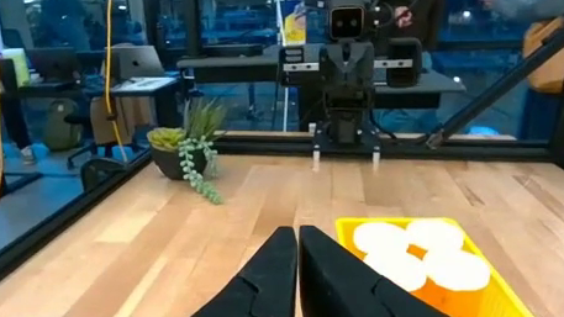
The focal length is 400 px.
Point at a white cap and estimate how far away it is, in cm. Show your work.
Location: (458, 270)
Opposite edges: (426, 270), (490, 270)
Size in the image = 490 - 426 = 64 px
Real size ≈ 4.7 cm
Depth = focal length * real size / size in the image = 400 * 4.7 / 64 = 29.4 cm
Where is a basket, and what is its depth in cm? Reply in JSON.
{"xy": [504, 313], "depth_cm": 27.4}
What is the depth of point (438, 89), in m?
1.06
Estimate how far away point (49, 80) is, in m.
2.35
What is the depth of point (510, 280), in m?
0.39
